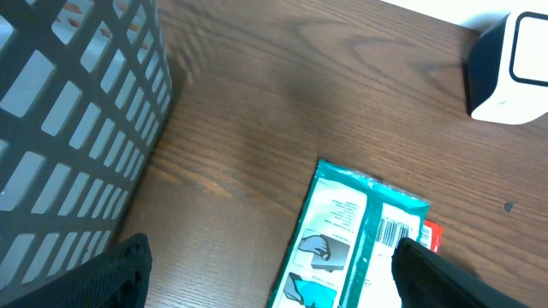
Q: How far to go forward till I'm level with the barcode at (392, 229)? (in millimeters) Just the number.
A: 168
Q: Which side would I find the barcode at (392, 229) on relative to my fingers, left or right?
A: right
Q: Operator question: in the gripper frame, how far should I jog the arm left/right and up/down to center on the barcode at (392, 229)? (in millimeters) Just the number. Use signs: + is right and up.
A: (129, -137)
